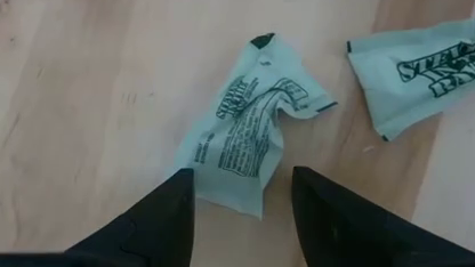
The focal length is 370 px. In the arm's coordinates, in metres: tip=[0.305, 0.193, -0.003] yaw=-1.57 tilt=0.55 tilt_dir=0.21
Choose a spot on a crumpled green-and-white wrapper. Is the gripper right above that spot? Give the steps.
Crumpled green-and-white wrapper: at (247, 126)
Going straight down, the gripper lands at: (247, 184)
Offset right in the picture ≈ 0.001 m
Offset up in the picture ≈ 0.016 m
Picture right, in the arm's axes = (cos(yaw), sin(yaw)) = (cos(-1.57), sin(-1.57)) = (0.001, -1.000)
Picture up, in the arm's axes = (-sin(yaw), cos(yaw)) = (1.000, 0.001)
Move = offset right × picture right + offset up × picture up = 0.001 × (0.001, -1.000) + 0.016 × (1.000, 0.001) = (0.016, -0.001) m
Target = tip + move = (0.305, 0.193) + (0.016, -0.001) = (0.321, 0.192) m
Length of the move = √(0.016² + (-0.001)²) = 0.016 m
Lined up (within 0.02 m)? 0.016 < 0.02, so yes
